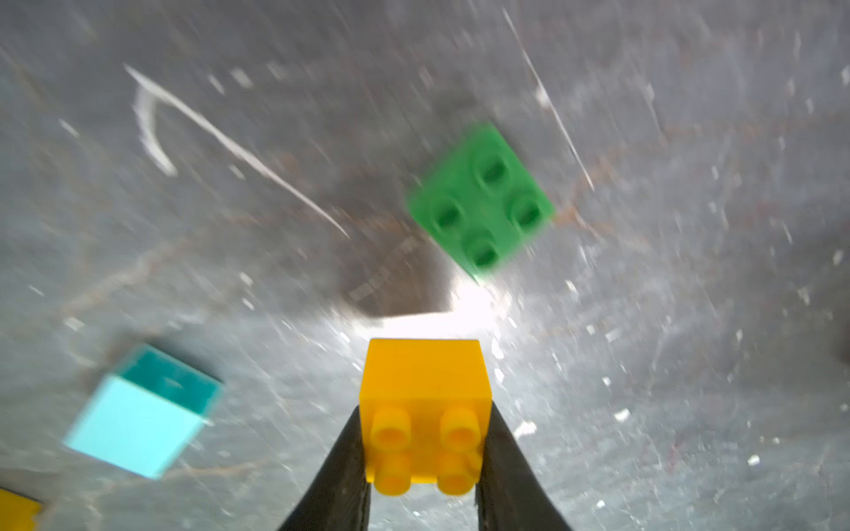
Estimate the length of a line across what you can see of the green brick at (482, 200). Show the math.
Physical size ≈ 3.1 cm
Edge pixels: (438, 245), (521, 163)
Size in the image = √((521 − 438)² + (245 − 163)²) = 117 px
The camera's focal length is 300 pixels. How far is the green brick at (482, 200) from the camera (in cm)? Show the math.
Distance = focal length × physical size ÷ size in the image = 300 × 3.1 ÷ 117 = 7.9 cm
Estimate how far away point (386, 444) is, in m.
0.067
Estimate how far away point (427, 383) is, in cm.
7.1
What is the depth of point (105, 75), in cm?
8.0
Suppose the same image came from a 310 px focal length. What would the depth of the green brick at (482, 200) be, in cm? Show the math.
Distance = focal length × physical size ÷ size in the image = 310 × 3.1 ÷ 117 = 8.2 cm
